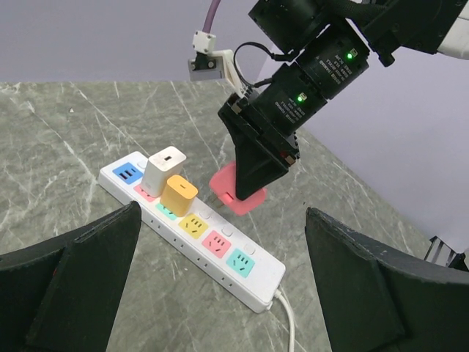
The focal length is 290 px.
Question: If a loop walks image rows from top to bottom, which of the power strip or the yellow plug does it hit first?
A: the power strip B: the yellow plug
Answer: B: the yellow plug

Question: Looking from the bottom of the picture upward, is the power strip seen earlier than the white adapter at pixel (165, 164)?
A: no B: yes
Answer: B: yes

